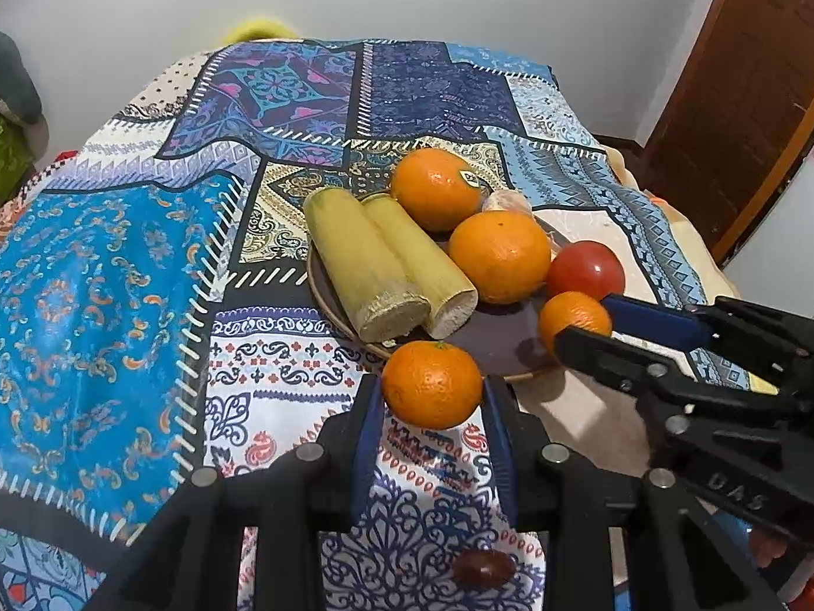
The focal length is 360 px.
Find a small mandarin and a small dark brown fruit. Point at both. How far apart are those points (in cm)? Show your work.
Small mandarin: pixel (433, 384), depth ≈ 10.7 cm
Small dark brown fruit: pixel (484, 569), depth ≈ 12.3 cm
Offset across the image ≈ 9.6 cm
Depth offset = 12.3 - 10.7 = 1.6 cm
Distance = √(offset across the image² + depth offset²) = √(9.6² + 1.6²) = 9.7 cm
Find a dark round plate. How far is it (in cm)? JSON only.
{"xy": [493, 338], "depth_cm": 20.7}
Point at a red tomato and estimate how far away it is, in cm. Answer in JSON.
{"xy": [587, 270], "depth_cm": 19.3}
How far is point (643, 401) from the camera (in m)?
0.100
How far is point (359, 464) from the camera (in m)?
0.082
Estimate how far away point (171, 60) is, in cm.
75.9
